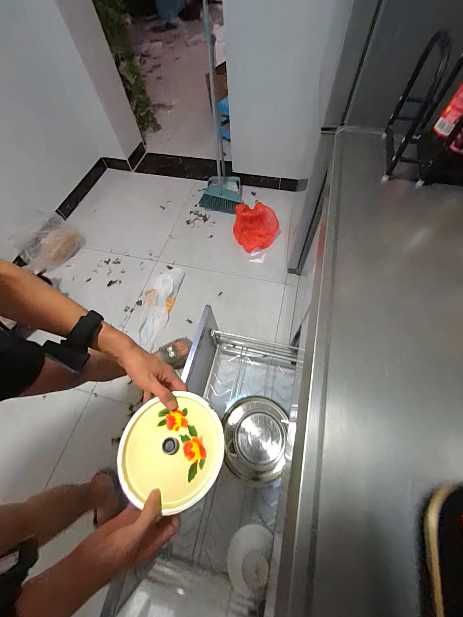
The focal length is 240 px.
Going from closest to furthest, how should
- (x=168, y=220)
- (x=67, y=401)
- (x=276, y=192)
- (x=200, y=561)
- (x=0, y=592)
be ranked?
(x=0, y=592)
(x=200, y=561)
(x=67, y=401)
(x=276, y=192)
(x=168, y=220)

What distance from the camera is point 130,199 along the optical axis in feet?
5.725

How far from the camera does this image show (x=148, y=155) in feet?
6.815

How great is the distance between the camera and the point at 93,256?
153.9cm

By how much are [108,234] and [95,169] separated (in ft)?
1.547

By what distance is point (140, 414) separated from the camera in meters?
0.429

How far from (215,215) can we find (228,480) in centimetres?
143.9

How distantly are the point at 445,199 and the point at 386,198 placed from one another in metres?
0.140

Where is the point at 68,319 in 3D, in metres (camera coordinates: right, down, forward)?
(-0.263, 0.016, 0.392)

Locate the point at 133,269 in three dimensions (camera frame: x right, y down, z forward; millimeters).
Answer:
(-613, -247, 1502)

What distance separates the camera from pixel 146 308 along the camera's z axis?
1328 millimetres

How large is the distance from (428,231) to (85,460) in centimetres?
137.6

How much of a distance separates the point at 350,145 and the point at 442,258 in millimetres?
391

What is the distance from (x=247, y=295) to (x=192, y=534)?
3.217 ft

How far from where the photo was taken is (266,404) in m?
0.889

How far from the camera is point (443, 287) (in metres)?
0.649

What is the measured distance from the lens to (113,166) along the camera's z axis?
188.3cm

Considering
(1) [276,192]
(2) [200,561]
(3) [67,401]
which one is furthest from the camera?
(1) [276,192]

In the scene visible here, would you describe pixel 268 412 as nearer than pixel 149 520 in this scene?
No

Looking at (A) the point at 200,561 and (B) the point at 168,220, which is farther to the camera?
(B) the point at 168,220

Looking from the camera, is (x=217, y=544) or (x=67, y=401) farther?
(x=67, y=401)

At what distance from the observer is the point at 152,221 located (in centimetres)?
185.3

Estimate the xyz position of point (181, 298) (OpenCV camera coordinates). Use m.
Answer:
(-0.282, -0.062, 1.341)
